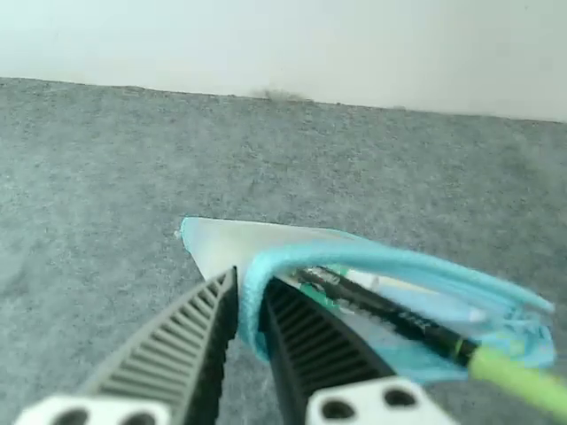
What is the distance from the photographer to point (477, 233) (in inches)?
13.04

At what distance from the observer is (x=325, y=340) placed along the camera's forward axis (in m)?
0.092

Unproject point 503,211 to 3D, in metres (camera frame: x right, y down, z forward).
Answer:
(0.195, 0.003, 0.348)

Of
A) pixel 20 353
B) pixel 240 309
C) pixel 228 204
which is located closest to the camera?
pixel 240 309

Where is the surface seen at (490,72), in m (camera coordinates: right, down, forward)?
(0.224, -0.143, 0.426)

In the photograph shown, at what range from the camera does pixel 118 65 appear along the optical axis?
377 mm

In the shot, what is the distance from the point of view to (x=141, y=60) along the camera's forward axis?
14.82 inches

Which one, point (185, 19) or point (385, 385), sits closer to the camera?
point (385, 385)

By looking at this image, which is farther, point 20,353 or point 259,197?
point 259,197

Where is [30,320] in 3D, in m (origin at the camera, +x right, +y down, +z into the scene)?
(-0.141, 0.064, 0.231)

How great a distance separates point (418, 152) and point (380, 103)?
90mm

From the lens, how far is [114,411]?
0.069 m

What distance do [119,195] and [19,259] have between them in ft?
0.251

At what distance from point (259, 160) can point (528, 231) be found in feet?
0.769

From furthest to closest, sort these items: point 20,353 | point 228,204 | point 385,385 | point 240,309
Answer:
1. point 228,204
2. point 20,353
3. point 240,309
4. point 385,385

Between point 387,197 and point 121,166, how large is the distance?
0.217 meters

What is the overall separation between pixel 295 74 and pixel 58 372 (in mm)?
321

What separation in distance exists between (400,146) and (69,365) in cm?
31.0

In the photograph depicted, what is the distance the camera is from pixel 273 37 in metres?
0.374

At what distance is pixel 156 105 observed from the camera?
350 millimetres

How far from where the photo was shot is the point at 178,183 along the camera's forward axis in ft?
1.035

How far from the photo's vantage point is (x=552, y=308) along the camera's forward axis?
298 millimetres

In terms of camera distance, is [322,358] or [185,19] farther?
[185,19]
